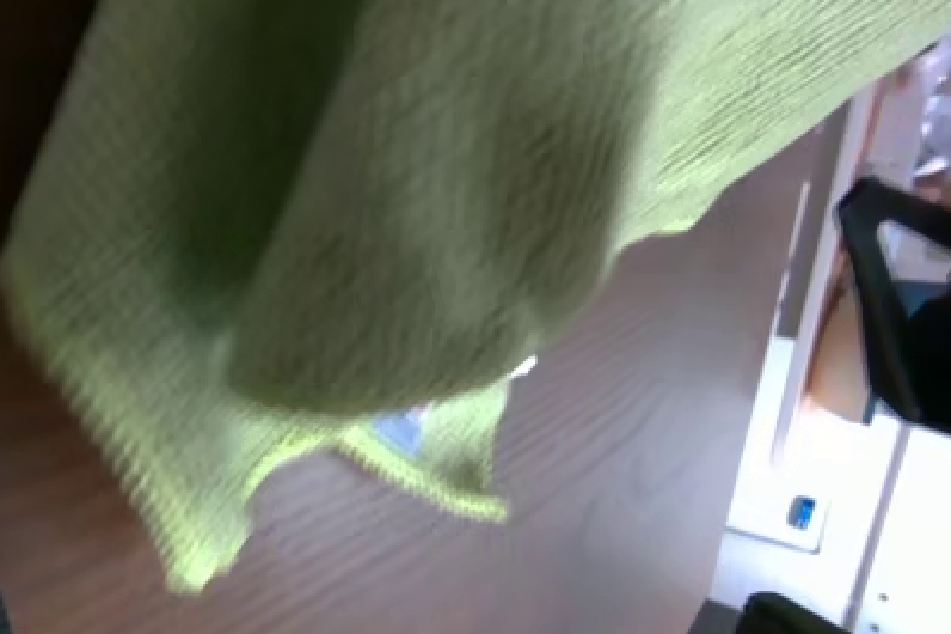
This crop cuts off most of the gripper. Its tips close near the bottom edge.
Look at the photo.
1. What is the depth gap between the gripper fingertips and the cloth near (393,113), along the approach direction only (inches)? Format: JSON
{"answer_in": 0.3}
